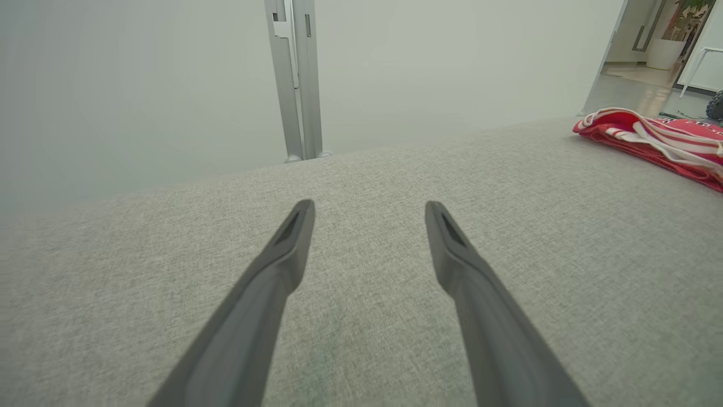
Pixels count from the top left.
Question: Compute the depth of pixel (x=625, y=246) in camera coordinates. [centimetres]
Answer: 17.3 centimetres.

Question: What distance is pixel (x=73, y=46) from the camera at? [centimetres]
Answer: Maybe 37.0 centimetres.

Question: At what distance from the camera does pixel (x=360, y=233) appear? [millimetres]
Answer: Pixel (x=360, y=233) sits about 179 millimetres away.

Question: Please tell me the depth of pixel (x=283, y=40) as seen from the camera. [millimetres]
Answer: The camera is 479 millimetres from pixel (x=283, y=40).

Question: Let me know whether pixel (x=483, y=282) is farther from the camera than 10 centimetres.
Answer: no

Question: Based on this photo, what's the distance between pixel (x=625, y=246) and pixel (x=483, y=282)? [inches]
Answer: The distance is about 6.8 inches.

